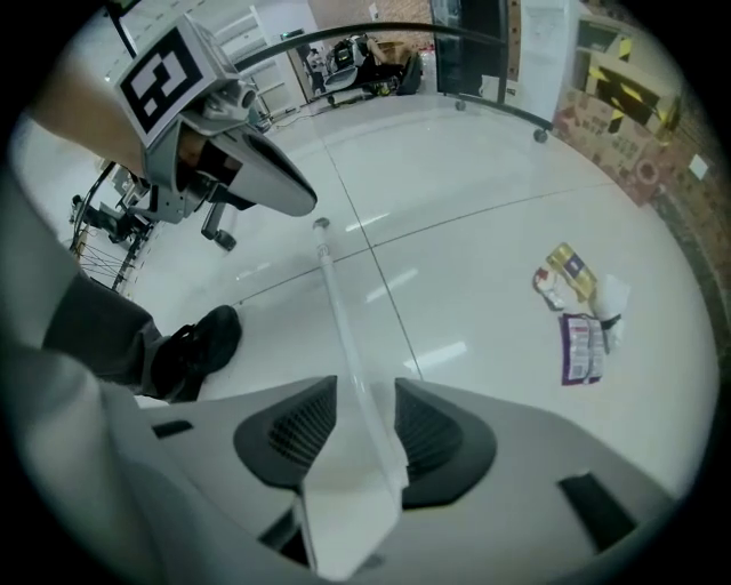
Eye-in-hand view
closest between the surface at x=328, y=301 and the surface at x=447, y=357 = surface at x=447, y=357
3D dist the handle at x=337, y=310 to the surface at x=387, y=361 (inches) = 4.0
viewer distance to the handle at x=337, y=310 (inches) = 9.7
